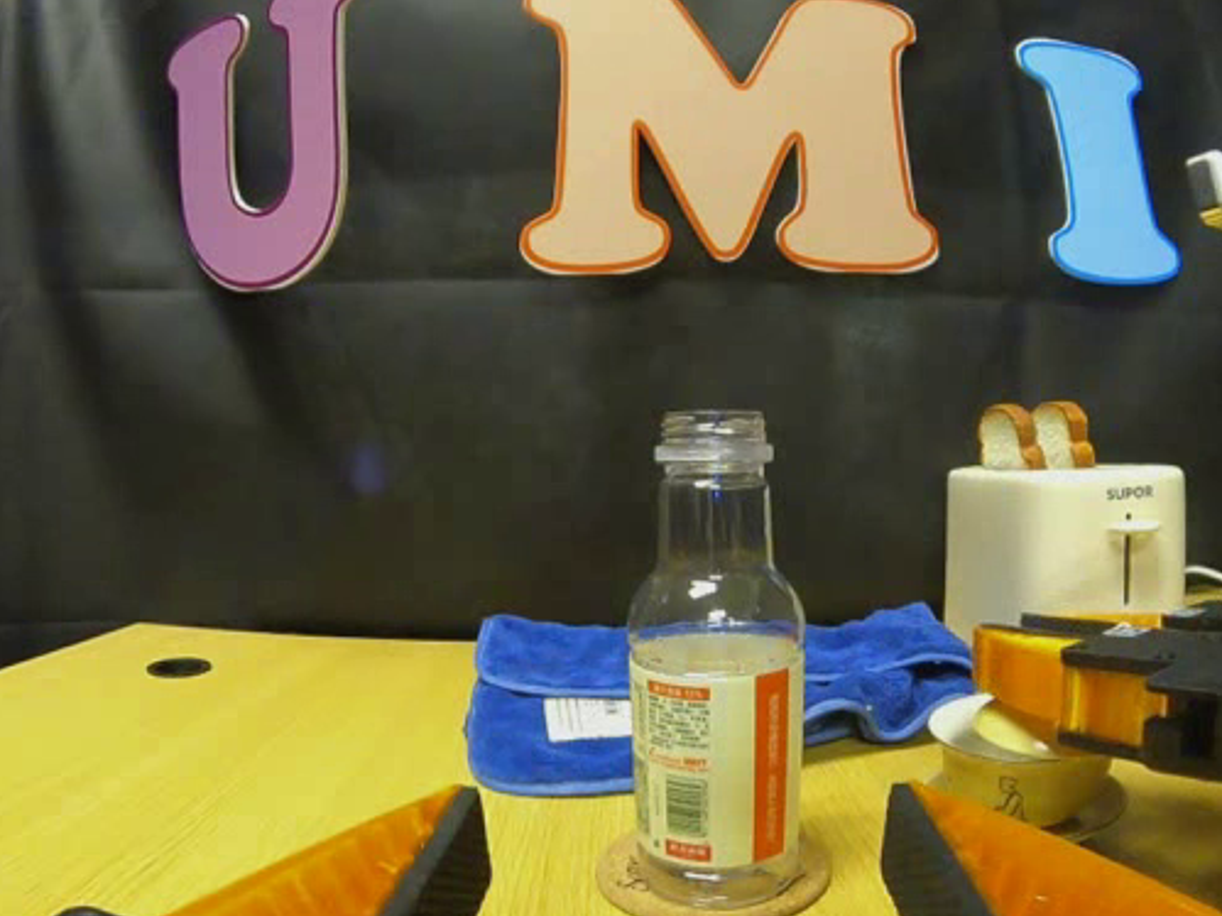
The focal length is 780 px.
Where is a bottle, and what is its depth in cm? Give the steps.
Pixel: (716, 630)
Opposite edges: (630, 660), (804, 660)
Apparent size = 804 - 630 = 174 px
Physical size ≈ 5.9 cm
Depth = focal length × physical size / apparent size = 780 × 5.9 / 174 = 26.4 cm
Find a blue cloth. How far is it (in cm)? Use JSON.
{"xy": [890, 660], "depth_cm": 46.3}
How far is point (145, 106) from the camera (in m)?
0.581
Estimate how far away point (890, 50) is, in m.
0.626
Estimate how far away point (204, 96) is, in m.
0.574
